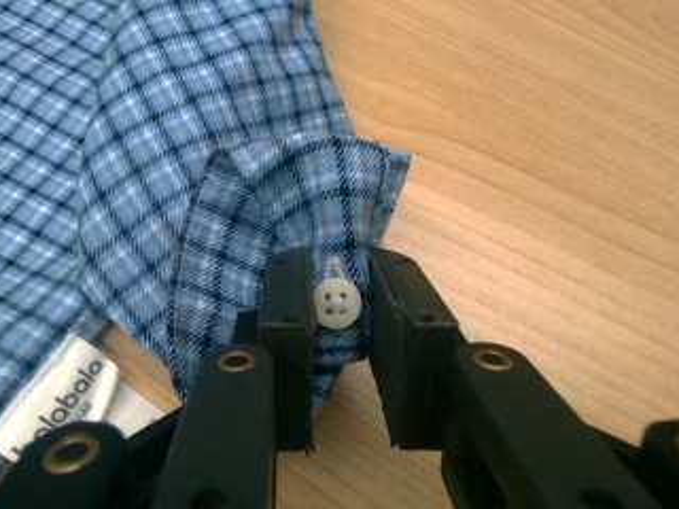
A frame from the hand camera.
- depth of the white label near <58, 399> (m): 0.113
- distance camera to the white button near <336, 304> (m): 0.091
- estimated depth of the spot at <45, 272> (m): 0.113
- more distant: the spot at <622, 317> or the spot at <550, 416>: spot at <622, 317>
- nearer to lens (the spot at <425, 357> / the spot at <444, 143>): spot at <425, 357>
